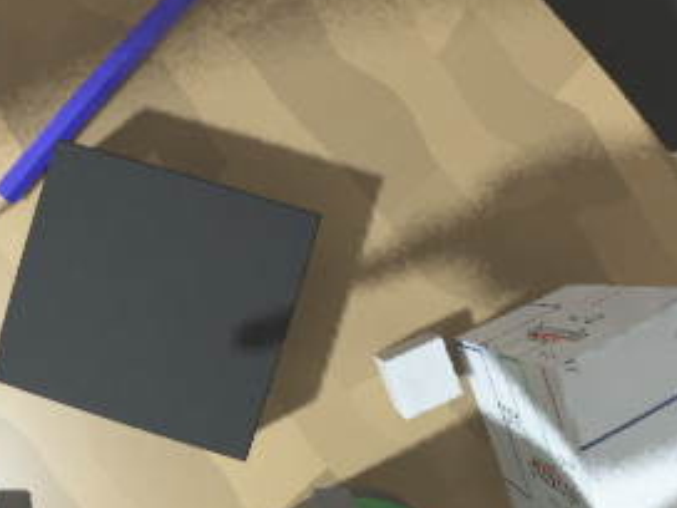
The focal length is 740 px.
Need depth of the box at (x=153, y=297) from the camera.
A) 32.9 centimetres
B) 21.5 centimetres
C) 50.2 centimetres

B

the depth at the spot at pixel (x=170, y=125)?
A) 8.8 centimetres
B) 25.3 centimetres
C) 5.2 centimetres
D) 15.0 centimetres

B

What depth does the camera see the block at (x=419, y=374) at?
A) 44.9 centimetres
B) 84.0 centimetres
C) 24.0 centimetres

C

